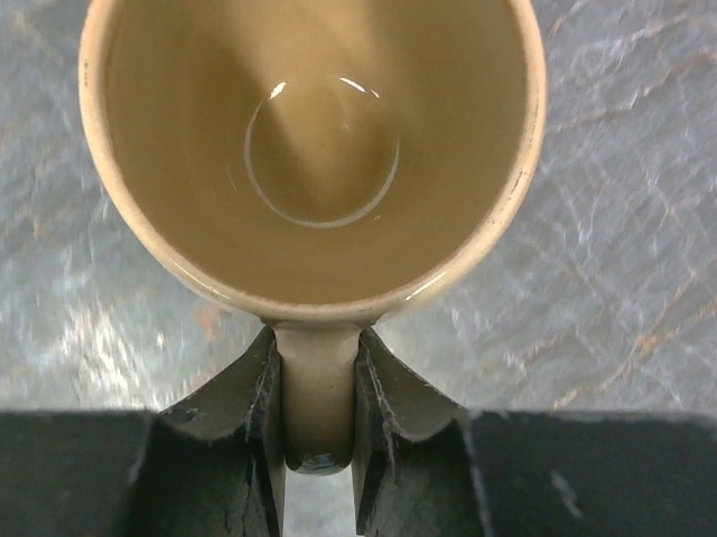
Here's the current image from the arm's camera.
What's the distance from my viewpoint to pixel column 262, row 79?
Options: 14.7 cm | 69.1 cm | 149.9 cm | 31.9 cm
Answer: 14.7 cm
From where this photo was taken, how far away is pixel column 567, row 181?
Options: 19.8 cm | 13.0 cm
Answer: 19.8 cm
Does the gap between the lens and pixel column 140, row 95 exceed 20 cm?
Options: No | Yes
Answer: No
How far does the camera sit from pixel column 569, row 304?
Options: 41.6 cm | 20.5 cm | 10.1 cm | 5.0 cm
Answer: 20.5 cm
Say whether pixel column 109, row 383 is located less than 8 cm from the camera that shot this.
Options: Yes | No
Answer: No
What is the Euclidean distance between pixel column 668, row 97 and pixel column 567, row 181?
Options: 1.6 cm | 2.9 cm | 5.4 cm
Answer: 5.4 cm
